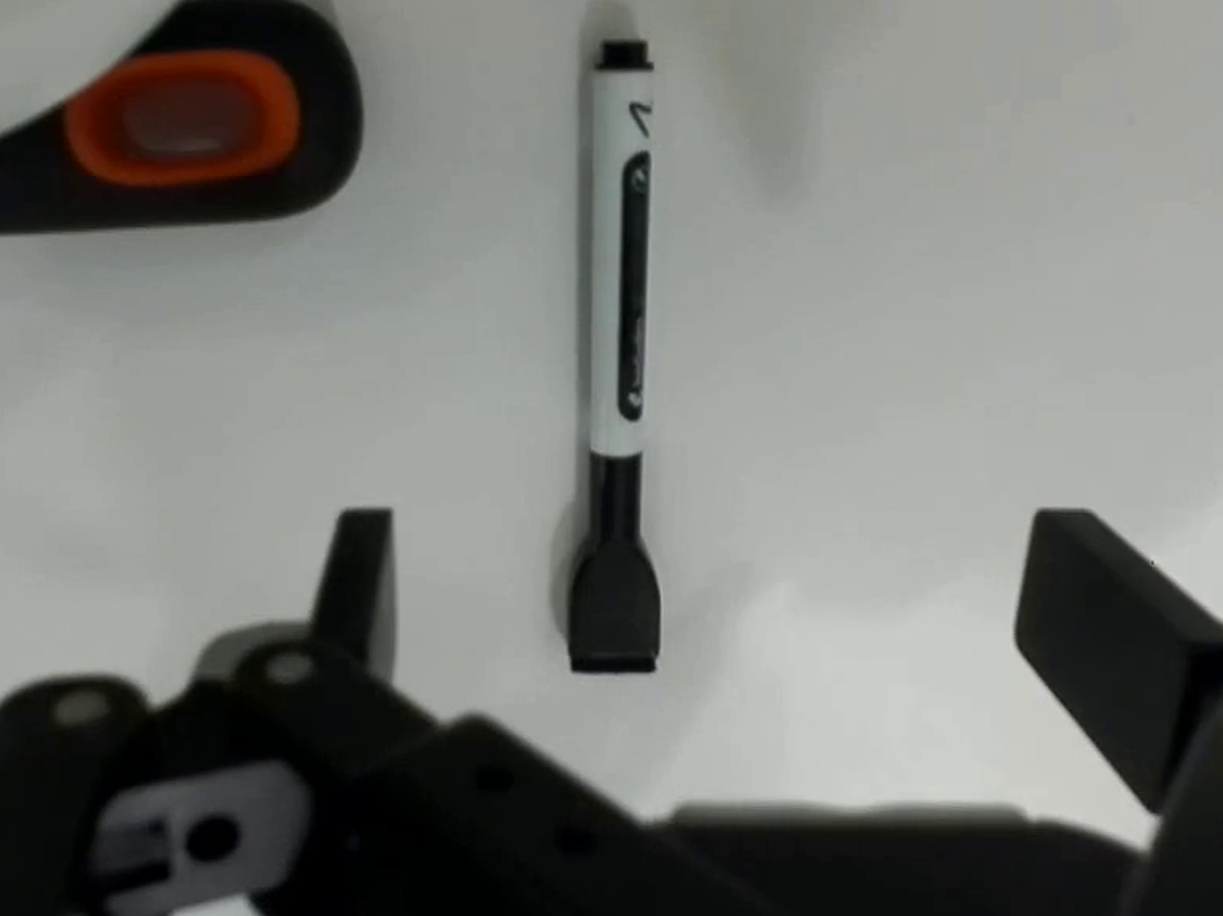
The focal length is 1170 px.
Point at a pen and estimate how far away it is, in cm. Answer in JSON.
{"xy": [613, 589], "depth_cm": 23.1}
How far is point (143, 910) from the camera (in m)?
0.109
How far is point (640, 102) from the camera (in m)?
0.203
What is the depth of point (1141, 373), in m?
0.220
